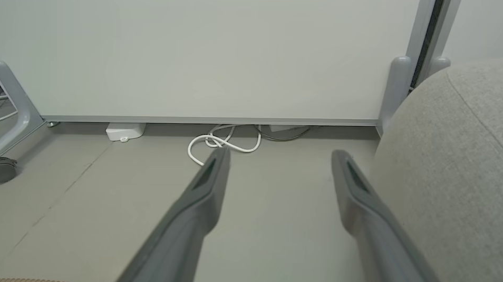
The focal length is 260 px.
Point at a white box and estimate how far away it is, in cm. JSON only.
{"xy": [125, 131], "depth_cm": 72.4}
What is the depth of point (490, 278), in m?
0.135
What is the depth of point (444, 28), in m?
0.490
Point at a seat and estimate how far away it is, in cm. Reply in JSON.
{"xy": [501, 166], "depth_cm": 15.9}
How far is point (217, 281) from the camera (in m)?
0.428
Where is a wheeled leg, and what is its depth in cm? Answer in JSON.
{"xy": [0, 169], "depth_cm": 59.8}
